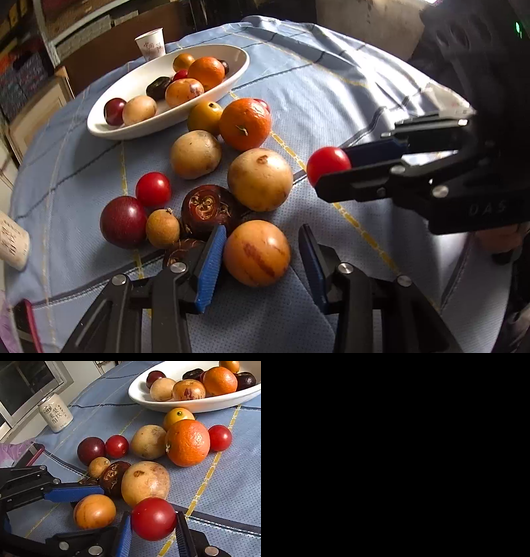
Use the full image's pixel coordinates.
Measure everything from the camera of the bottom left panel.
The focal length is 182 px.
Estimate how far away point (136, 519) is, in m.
0.11
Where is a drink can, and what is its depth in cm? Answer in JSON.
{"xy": [55, 413], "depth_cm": 36.6}
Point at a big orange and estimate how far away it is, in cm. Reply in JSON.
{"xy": [187, 442], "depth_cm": 15.5}
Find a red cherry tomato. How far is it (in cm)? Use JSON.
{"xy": [154, 519], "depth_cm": 10.8}
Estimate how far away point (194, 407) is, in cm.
20.1
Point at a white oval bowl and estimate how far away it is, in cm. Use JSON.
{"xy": [256, 387], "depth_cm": 17.4}
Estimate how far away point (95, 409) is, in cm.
40.2
